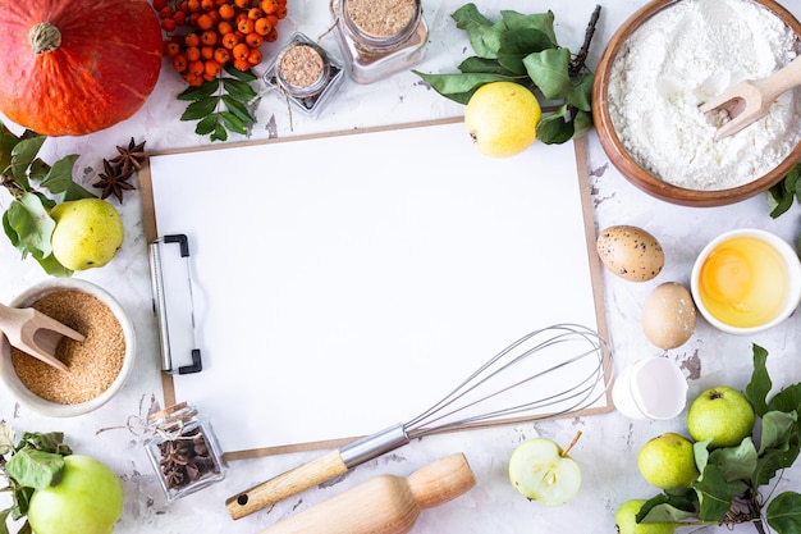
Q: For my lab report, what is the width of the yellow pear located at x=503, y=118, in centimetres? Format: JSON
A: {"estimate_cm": 5.3}
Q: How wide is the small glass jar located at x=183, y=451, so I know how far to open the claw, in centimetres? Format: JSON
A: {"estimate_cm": 4.9}
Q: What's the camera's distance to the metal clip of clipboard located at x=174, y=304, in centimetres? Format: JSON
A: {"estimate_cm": 88.4}
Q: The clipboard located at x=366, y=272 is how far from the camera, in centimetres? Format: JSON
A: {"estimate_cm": 89.5}
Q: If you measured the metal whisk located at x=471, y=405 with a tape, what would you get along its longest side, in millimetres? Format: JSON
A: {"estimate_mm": 294}
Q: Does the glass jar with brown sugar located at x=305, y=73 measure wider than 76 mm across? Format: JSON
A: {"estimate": false}
